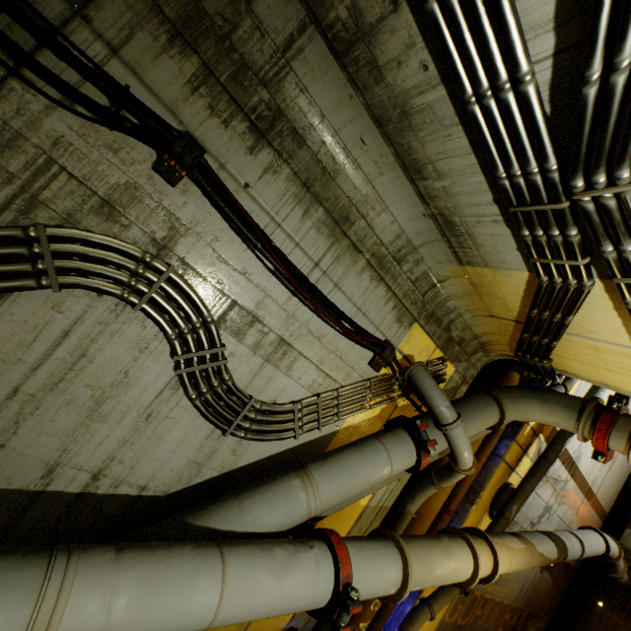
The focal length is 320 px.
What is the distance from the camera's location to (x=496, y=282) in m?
3.61

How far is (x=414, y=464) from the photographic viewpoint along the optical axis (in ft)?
12.2

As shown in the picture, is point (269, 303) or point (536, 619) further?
point (536, 619)

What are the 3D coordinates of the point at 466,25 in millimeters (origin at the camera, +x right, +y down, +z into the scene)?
(818, -1569, 1705)

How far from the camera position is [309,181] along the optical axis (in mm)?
3062

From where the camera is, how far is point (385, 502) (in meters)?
4.78

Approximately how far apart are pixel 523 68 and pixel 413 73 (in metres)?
0.76

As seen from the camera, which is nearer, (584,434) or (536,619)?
(584,434)

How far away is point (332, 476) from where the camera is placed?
317cm

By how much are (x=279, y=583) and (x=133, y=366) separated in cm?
206

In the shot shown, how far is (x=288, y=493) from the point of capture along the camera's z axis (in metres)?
2.96

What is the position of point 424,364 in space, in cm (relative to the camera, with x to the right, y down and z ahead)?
(140, 63, 407)

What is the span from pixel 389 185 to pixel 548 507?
9713 mm

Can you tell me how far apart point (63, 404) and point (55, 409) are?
0.20 feet

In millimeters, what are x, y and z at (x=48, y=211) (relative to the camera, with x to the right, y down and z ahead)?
(-1841, -718, 2178)

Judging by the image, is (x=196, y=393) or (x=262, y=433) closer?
(x=196, y=393)

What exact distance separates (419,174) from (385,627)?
310 inches

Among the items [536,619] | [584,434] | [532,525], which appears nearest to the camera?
[584,434]

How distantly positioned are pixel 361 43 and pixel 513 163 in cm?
137

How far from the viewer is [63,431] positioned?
2.51 metres

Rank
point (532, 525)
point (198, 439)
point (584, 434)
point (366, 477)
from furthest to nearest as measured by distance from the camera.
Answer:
point (532, 525), point (584, 434), point (366, 477), point (198, 439)

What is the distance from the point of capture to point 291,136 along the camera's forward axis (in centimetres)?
288

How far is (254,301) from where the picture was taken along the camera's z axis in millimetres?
3055
